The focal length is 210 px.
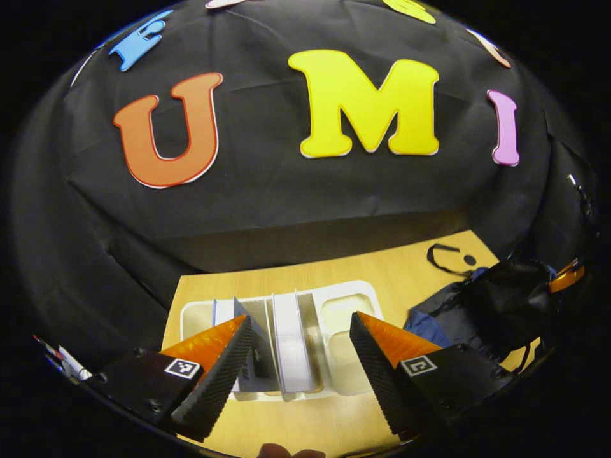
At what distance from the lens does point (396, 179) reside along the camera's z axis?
0.466 metres

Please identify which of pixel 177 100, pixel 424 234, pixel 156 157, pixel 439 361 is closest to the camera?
pixel 439 361

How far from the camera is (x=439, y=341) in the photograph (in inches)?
12.96

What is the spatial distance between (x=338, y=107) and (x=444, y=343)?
635 millimetres

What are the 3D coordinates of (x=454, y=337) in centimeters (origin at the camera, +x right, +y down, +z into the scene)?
(36.6, 30.1, 32.9)

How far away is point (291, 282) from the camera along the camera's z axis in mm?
591

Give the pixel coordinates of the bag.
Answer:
[471, 305]

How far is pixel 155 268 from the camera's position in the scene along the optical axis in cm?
60.3

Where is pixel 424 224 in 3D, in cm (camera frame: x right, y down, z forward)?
(38.1, -1.6, 57.1)

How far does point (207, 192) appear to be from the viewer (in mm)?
437

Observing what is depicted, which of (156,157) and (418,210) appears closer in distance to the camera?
(156,157)

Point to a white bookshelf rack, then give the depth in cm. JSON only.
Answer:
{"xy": [344, 302], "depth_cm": 31.8}

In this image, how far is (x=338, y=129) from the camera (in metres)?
0.368

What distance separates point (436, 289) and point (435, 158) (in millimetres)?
416

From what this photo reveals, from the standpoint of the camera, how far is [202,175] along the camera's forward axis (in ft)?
1.333

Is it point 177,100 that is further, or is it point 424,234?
point 424,234

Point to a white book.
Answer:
(290, 340)

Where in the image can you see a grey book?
[255, 346]

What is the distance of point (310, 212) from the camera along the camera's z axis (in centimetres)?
50.4

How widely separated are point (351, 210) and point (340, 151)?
0.180m

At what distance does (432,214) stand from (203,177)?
635 mm
